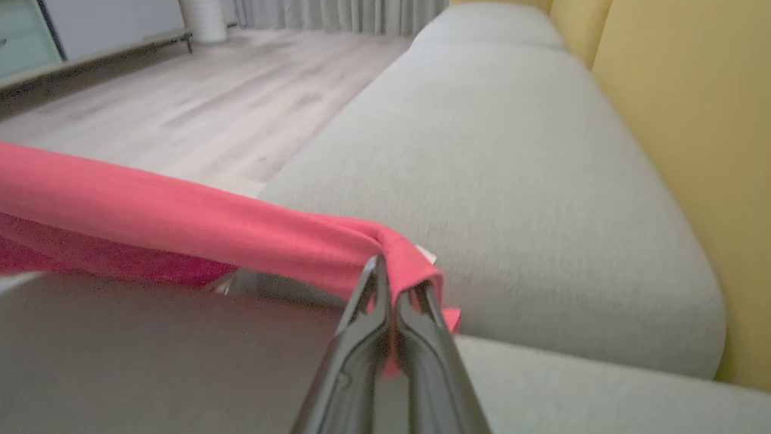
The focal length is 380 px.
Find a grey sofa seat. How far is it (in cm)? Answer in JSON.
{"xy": [477, 154], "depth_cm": 50.7}
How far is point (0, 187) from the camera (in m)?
0.19
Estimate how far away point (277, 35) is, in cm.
309.3
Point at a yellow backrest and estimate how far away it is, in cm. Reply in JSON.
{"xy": [734, 62], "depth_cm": 46.0}
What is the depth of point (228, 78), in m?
2.09
